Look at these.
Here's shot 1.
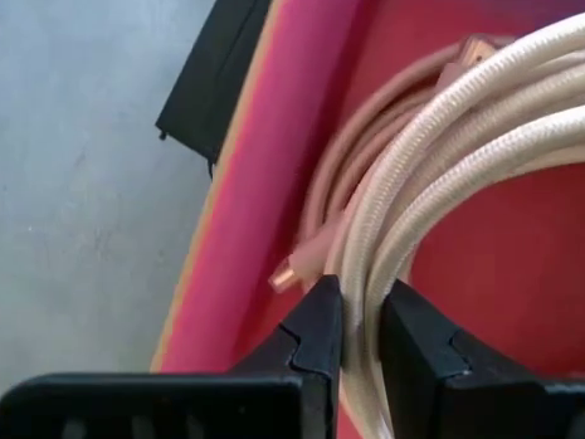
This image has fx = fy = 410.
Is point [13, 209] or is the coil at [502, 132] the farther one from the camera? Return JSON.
{"estimate": "point [13, 209]"}
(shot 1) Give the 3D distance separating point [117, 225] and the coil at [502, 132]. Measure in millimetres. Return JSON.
{"estimate_mm": 1222}
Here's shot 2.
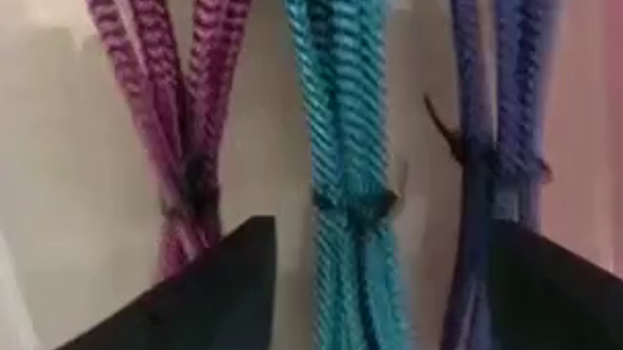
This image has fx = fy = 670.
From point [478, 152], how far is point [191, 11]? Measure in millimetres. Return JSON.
{"estimate_mm": 55}
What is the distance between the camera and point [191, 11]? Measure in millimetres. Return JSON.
{"estimate_mm": 106}
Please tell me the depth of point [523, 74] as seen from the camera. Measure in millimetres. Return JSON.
{"estimate_mm": 114}
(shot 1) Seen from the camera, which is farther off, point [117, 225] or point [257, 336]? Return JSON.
{"estimate": "point [117, 225]"}
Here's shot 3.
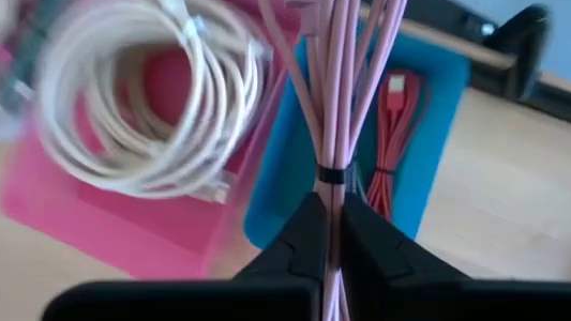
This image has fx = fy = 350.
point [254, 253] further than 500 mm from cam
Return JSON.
{"estimate": false}
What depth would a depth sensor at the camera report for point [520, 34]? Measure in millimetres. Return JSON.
{"estimate_mm": 278}
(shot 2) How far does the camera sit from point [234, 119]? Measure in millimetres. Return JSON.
{"estimate_mm": 116}
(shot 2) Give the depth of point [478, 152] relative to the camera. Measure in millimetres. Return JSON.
{"estimate_mm": 118}
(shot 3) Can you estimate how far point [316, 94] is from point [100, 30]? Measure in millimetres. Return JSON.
{"estimate_mm": 236}
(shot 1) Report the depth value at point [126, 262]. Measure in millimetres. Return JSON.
{"estimate_mm": 1186}
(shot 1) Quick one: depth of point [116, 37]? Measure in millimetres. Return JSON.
{"estimate_mm": 1133}
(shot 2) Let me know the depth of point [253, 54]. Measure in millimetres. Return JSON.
{"estimate_mm": 111}
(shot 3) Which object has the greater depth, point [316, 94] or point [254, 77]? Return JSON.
{"estimate": "point [254, 77]"}
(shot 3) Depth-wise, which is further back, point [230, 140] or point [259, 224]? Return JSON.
{"estimate": "point [259, 224]"}
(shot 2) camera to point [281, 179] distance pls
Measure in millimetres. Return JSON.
{"estimate_mm": 122}
